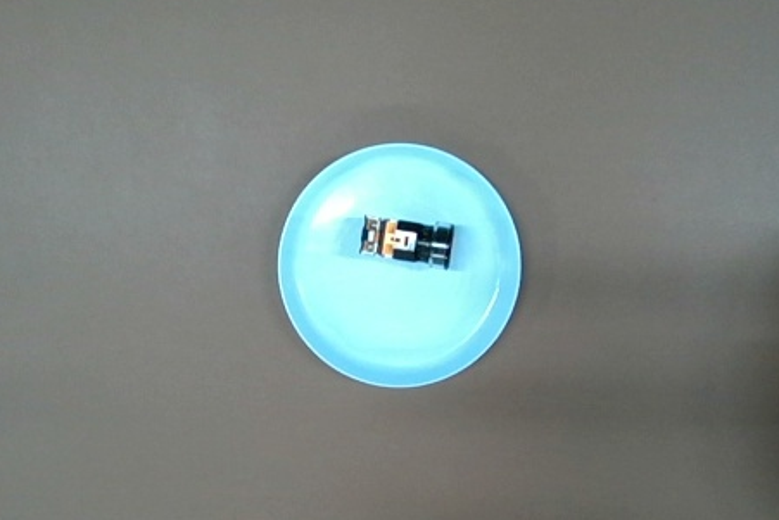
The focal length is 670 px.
**Question:** I'm curious how wide the blue plate is. Use centimetres.
**Answer:** The blue plate: about 18.6 centimetres.

**Question:** From the camera, how far is the blue plate (centimetres)?
**Answer:** Approximately 53.3 centimetres.

